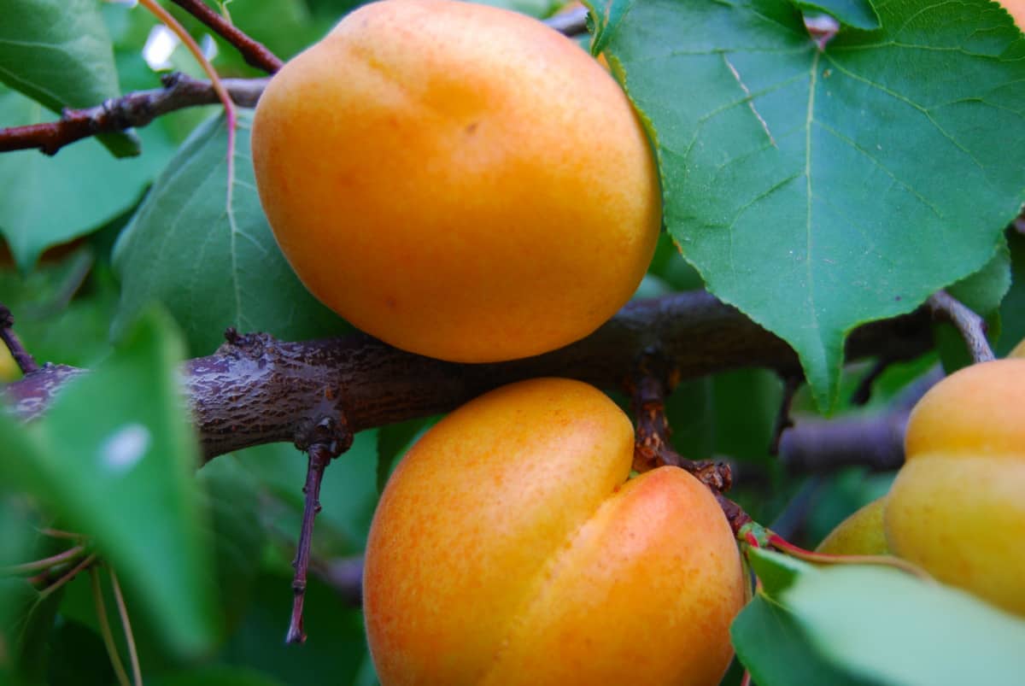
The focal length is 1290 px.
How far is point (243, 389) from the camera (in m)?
0.165
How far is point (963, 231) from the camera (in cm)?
16.2
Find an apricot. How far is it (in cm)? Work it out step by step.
Position in the image: (545, 554)
Edge pixels: (370, 529), (742, 582)
Apparent span = sqrt((742 - 370)**2 + (582 - 529)**2) = 376 px
Real span ~ 4.5 cm
Distance from the camera = focal length * real span / apparent span = 1290 * 4.5 / 376 = 15.4 cm
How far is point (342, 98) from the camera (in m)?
0.154
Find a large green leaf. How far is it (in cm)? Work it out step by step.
Position in the image: (214, 250)
Edge pixels: (169, 164), (280, 337)
Apparent span = sqrt((280 - 169)**2 + (337 - 164)**2) = 206 px
Real span ~ 3.1 cm
Distance from the camera = focal length * real span / apparent span = 1290 * 3.1 / 206 = 19.4 cm
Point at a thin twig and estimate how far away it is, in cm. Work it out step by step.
Position in the image: (306, 537)
Edge pixels: (291, 642), (319, 443)
Apparent span = sqrt((319 - 291)**2 + (642 - 443)**2) = 201 px
Real span ~ 2.5 cm
Distance from the camera = focal length * real span / apparent span = 1290 * 2.5 / 201 = 16.0 cm
